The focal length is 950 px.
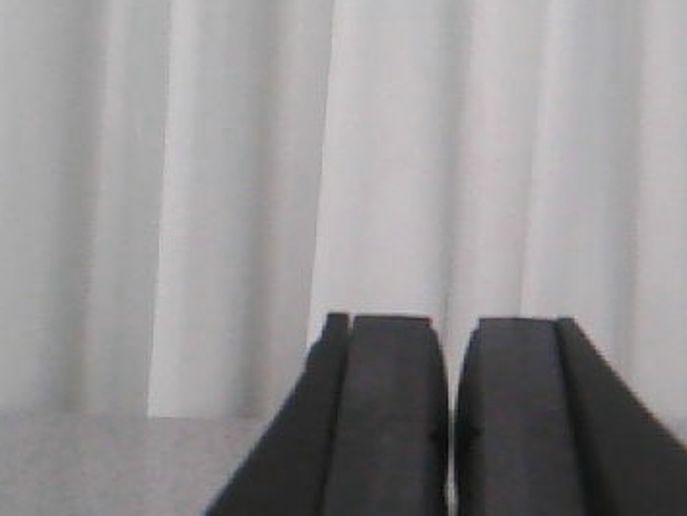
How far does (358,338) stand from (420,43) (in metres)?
0.651

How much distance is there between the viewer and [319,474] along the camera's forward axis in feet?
0.278

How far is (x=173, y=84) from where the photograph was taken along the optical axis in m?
0.753

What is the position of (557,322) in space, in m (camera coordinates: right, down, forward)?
(0.026, 0.008, 0.115)

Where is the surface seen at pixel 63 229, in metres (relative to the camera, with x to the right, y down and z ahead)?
(-0.223, -0.024, 0.802)

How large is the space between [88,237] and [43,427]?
0.495 feet

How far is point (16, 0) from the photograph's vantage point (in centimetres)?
77.5

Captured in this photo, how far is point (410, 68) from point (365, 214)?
0.119 metres

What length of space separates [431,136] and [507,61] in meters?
0.084

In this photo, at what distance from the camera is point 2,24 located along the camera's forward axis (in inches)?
30.50

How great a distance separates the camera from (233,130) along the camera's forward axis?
768mm

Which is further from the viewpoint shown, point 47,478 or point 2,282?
point 2,282

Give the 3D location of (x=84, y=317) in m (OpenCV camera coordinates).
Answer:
(-0.208, 0.046, 0.818)

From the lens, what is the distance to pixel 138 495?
0.606 meters

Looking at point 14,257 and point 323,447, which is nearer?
point 323,447

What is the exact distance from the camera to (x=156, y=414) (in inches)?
30.76

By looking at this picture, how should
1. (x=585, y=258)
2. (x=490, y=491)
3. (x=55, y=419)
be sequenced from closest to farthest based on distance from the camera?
(x=490, y=491)
(x=585, y=258)
(x=55, y=419)

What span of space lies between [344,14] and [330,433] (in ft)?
2.215

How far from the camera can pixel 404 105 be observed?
736mm

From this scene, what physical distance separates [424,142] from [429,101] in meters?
0.033

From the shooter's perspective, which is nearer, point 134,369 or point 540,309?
point 540,309

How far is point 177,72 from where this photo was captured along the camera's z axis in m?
0.753

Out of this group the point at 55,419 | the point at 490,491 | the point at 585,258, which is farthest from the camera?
the point at 55,419
